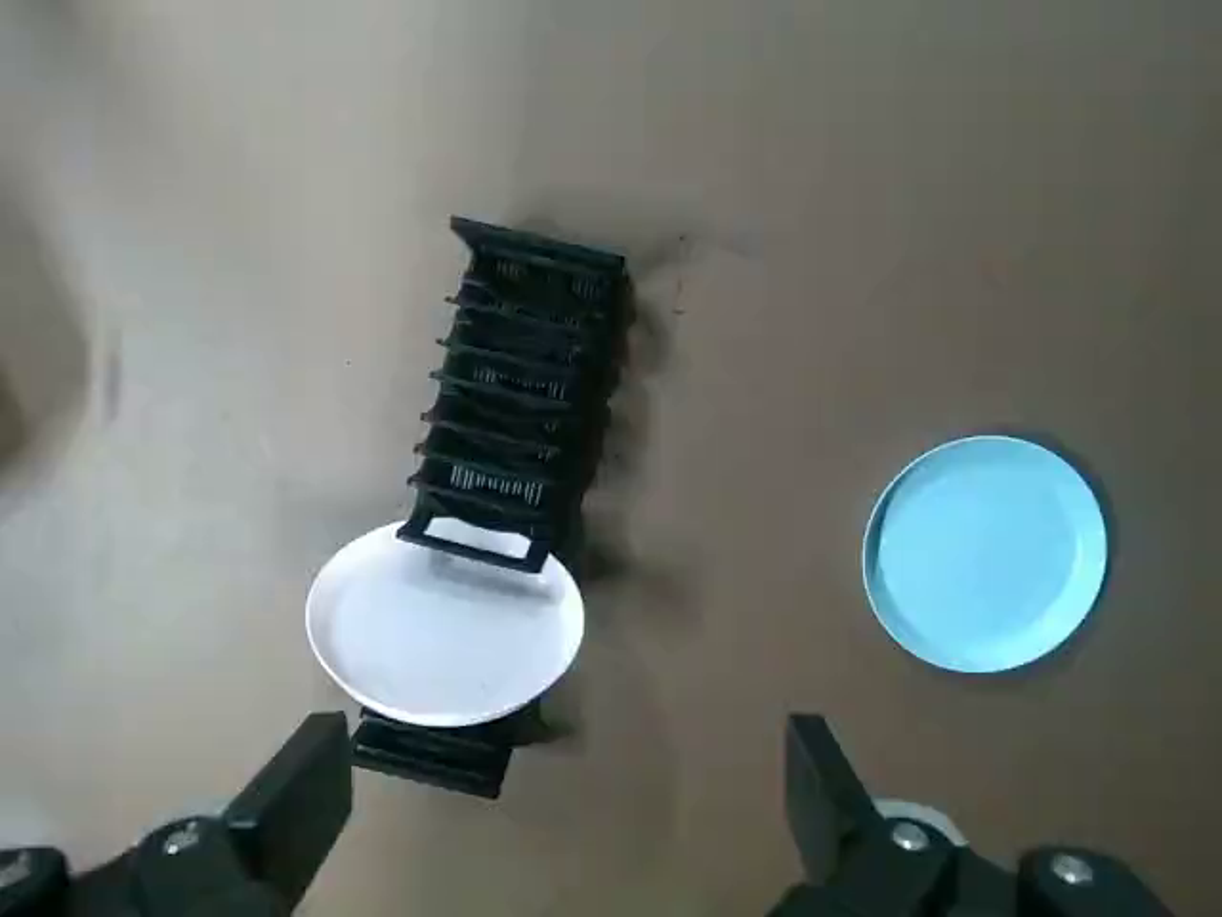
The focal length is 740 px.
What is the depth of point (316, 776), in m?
0.123
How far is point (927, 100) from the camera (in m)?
0.538
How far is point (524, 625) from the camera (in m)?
0.522
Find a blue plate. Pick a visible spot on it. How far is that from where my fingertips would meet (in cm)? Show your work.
Where the fingertips would meet: at (573, 720), depth ≈ 15.6 cm
Blue plate: at (986, 535), depth ≈ 56.9 cm
Ahead = object depth - fingertip depth = 56.9 - 15.6 = 41.3 cm
Right of the fingertips ≈ 29.7 cm
Down from the fingertips ≈ 0.3 cm
Distance = √(ahead² + right² + down²) = √(41.3² + 29.7² + 0.3²) = 50.9 cm
